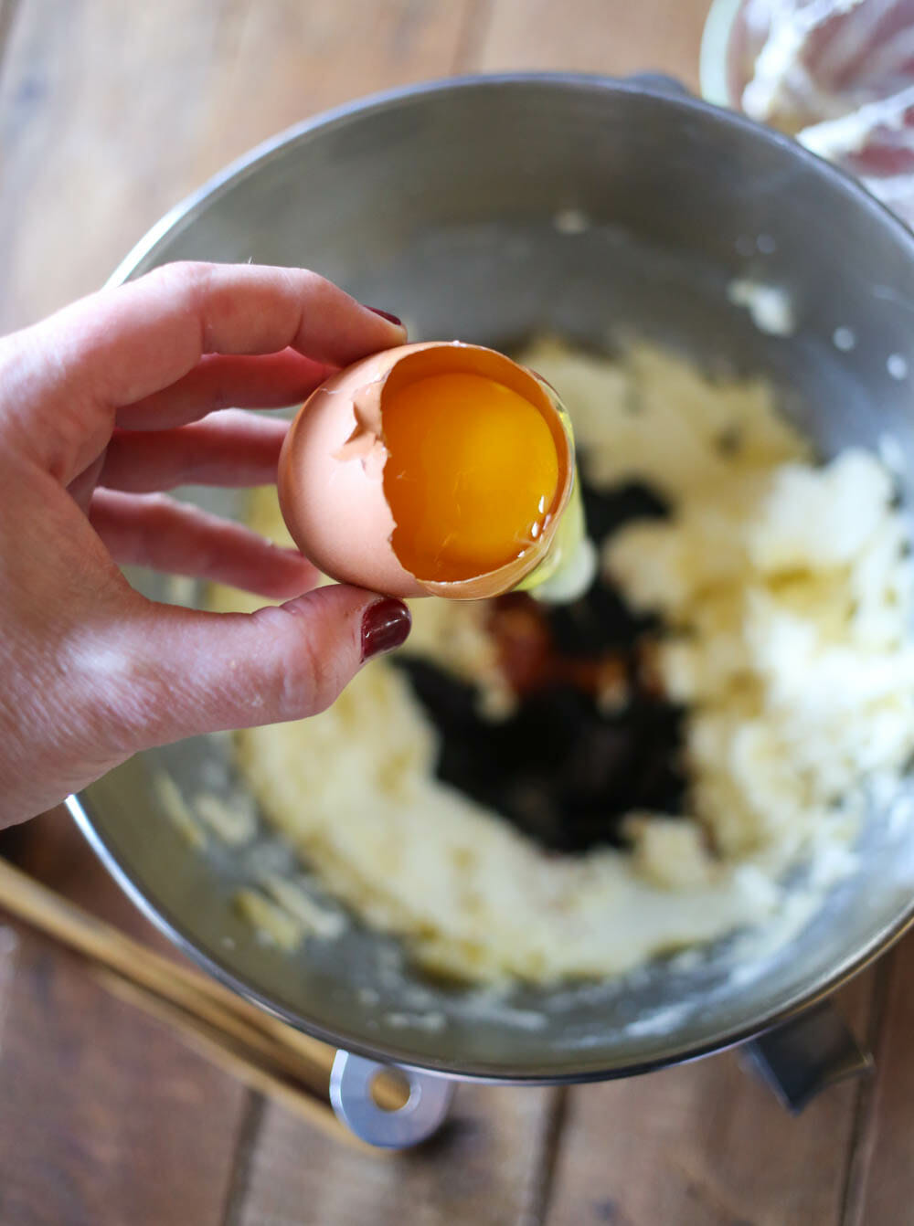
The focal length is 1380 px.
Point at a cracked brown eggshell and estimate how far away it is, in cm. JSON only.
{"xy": [358, 459], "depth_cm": 22.4}
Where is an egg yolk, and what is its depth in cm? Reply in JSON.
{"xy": [466, 476], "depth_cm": 23.2}
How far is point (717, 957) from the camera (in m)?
0.313
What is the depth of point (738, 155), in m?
0.288
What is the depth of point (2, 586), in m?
0.217
